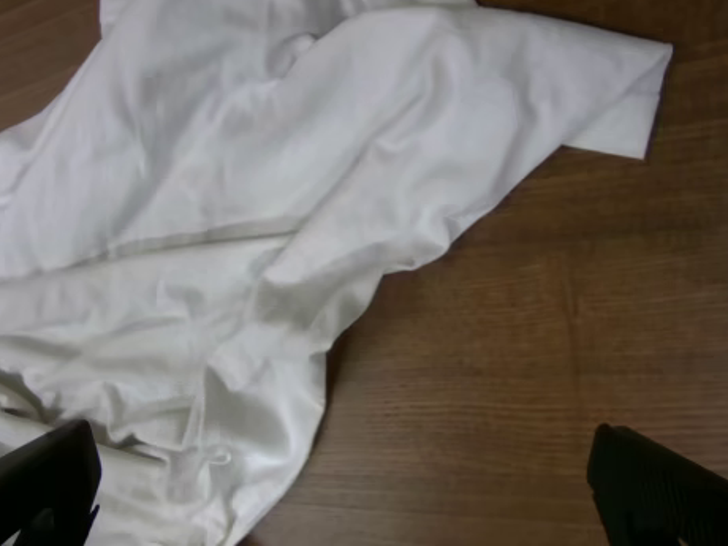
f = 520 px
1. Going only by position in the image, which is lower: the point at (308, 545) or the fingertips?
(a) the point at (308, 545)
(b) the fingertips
a
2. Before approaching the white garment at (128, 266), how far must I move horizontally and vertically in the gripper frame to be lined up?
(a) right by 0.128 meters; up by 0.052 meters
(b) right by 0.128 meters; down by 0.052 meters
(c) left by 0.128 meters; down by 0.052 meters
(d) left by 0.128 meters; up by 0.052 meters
c
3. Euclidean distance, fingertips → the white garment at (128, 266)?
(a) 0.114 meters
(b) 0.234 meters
b
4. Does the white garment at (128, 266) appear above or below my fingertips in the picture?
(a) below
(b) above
b
